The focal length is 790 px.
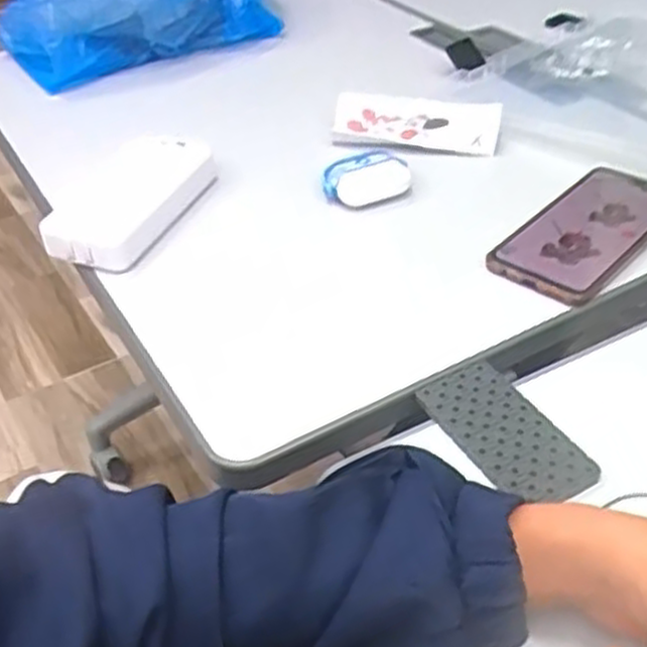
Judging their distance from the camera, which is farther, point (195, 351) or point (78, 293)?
point (78, 293)

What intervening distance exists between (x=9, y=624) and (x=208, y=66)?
0.70 m

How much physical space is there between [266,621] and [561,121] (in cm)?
54.2

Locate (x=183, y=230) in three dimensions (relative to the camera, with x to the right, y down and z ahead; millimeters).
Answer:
(-107, -72, 609)

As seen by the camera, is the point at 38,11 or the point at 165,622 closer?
the point at 165,622

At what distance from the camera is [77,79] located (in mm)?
806

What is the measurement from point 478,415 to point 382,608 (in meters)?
0.16

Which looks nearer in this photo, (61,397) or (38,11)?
(38,11)

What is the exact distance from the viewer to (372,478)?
341 mm

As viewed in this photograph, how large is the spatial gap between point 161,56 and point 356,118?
0.921ft

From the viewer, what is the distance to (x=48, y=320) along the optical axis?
148.8 cm

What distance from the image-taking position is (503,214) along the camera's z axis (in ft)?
2.12

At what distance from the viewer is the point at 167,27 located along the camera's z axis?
0.82 m

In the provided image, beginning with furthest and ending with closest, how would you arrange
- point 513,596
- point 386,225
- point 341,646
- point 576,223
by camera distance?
point 386,225 → point 576,223 → point 341,646 → point 513,596

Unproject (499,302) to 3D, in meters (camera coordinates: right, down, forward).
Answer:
(0.149, -0.017, 0.666)

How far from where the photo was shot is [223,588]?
1.074 feet

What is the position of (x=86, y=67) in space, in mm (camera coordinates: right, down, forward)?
(-243, -263, 816)

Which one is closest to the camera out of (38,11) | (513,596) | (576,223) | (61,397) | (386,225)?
(513,596)

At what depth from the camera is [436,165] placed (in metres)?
0.64

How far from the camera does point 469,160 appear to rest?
654 millimetres

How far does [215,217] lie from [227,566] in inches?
14.43

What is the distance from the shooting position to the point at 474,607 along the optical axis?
0.30 metres

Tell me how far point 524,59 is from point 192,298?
417 millimetres
